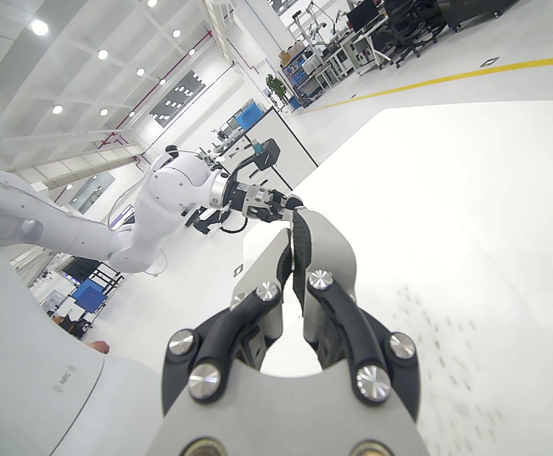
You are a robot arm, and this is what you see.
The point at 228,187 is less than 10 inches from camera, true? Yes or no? no
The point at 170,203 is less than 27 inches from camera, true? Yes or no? yes
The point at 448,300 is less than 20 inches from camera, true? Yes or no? yes
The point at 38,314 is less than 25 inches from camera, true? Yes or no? yes
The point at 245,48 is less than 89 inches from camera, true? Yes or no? no
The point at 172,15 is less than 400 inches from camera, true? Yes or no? yes
